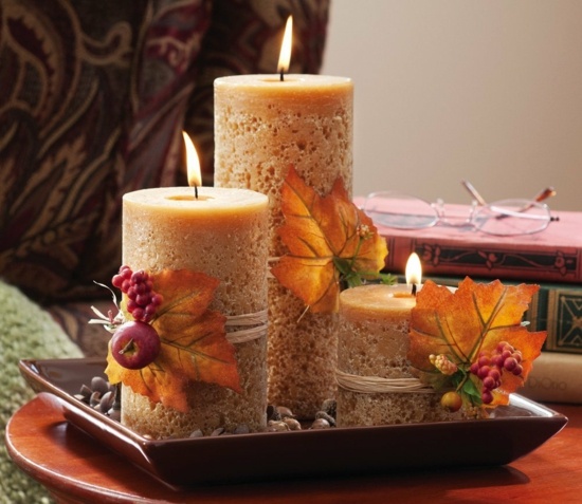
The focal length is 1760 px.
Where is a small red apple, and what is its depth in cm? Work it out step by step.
Pixel: (135, 344)
Edges: (111, 354), (157, 334)
Size in the image = √((157 - 111)² + (354 - 334)²) = 50 px
Actual size ≈ 2.4 cm
Distance = focal length · actual size / size in the image = 1760 · 2.4 / 50 = 84.5 cm
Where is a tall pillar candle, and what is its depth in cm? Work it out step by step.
Pixel: (262, 167)
Edges: (275, 75), (304, 414)
Size in the image = √((304 - 275)² + (414 - 75)²) = 340 px
Actual size ≈ 18.1 cm
Distance = focal length · actual size / size in the image = 1760 · 18.1 / 340 = 93.7 cm
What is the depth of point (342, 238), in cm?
93.9
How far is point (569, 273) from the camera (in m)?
1.062
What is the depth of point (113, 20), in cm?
133.8
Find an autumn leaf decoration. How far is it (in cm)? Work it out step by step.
Pixel: (325, 244)
Edges: (292, 167), (337, 310)
Size in the image = √((337 - 292)² + (310 - 167)²) = 150 px
Actual size ≈ 7.9 cm
Distance = focal length · actual size / size in the image = 1760 · 7.9 / 150 = 92.7 cm
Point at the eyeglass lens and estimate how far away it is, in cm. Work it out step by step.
Pixel: (512, 218)
Edges: (473, 219), (549, 216)
Size in the image = √((549 - 473)² + (219 - 216)²) = 76 px
Actual size ≈ 5.0 cm
Distance = focal length · actual size / size in the image = 1760 · 5.0 / 76 = 115.8 cm
